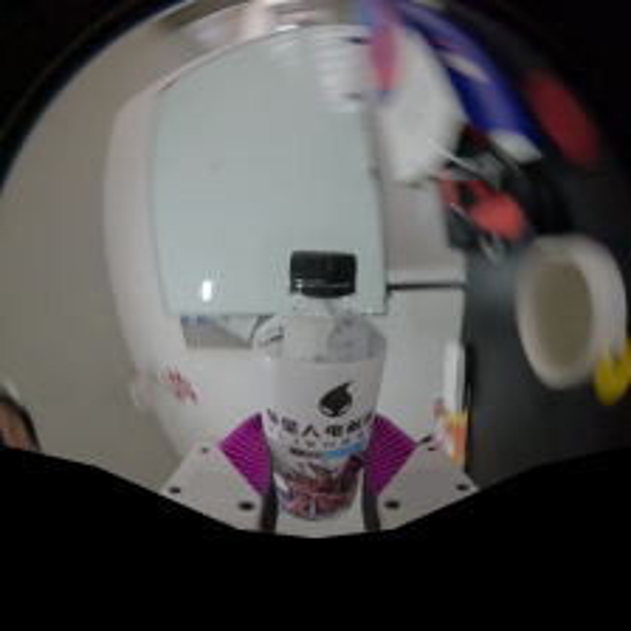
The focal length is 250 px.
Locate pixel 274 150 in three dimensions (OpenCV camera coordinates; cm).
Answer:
(-12.7, -50.5, 62.9)

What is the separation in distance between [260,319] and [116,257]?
1.18 metres

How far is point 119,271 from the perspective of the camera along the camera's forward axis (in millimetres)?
1284

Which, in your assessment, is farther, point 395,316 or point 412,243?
point 395,316

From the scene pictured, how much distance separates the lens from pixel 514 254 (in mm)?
219

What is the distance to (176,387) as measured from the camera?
60.93 inches

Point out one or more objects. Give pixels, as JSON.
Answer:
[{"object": "black cap", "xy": [322, 274]}, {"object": "white cup", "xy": [573, 311]}]

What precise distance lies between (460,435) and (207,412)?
1697mm

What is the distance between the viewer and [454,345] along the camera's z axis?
0.39 meters

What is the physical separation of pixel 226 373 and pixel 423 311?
118.0 centimetres

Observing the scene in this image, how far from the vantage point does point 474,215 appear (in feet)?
0.77

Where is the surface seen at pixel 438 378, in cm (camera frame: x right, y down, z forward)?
(69.6, 36.6, 125.2)

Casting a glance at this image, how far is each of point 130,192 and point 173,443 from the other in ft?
7.18

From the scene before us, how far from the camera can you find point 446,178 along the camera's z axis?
261mm

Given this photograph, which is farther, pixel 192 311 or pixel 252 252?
pixel 192 311

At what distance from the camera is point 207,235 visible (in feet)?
2.56

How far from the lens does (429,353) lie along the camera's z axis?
1.21m

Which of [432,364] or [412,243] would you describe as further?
[432,364]
